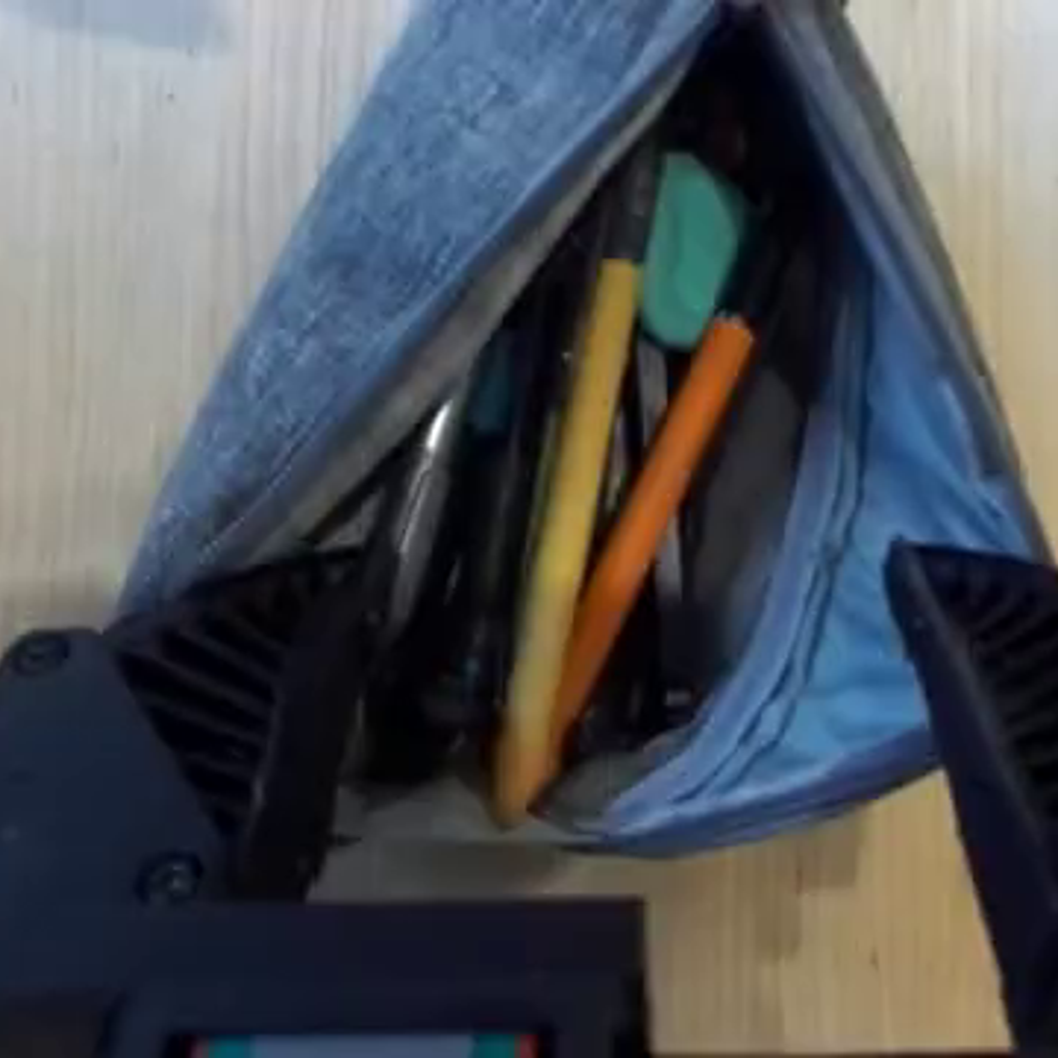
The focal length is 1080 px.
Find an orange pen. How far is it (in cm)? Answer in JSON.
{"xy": [727, 342], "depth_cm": 22.1}
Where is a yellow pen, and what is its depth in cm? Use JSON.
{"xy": [524, 747], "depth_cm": 22.1}
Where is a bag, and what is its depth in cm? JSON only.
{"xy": [742, 780], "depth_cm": 22.4}
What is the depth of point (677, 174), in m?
0.226
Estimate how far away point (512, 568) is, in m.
0.221
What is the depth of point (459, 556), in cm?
22.2
